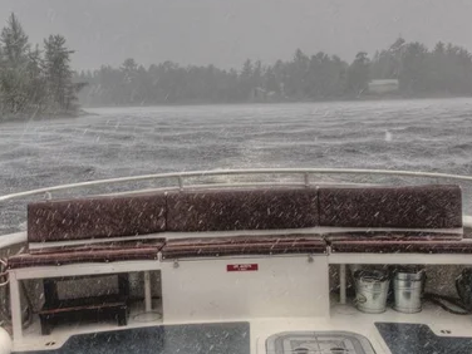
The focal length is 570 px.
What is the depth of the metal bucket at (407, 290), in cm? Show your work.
Edges: (409, 268), (409, 313)
Real span ≈ 30.7 cm
Apparent span = 313 − 268 = 45 px
Distance = focal length × real span ÷ apparent span = 570 × 30.7 ÷ 45 = 388.9 cm
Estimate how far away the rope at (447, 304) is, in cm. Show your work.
Edges: (425, 293), (466, 315)
Real span ≈ 32.9 cm
Apparent span = √((466 − 425)² + (315 − 293)²) = 47 px
Distance = focal length × real span ÷ apparent span = 570 × 32.9 ÷ 47 = 399.0 cm
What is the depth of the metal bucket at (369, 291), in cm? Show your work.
Edges: (371, 269), (371, 313)
Real span ≈ 30.3 cm
Apparent span = 313 − 269 = 44 px
Distance = focal length × real span ÷ apparent span = 570 × 30.3 ÷ 44 = 392.5 cm
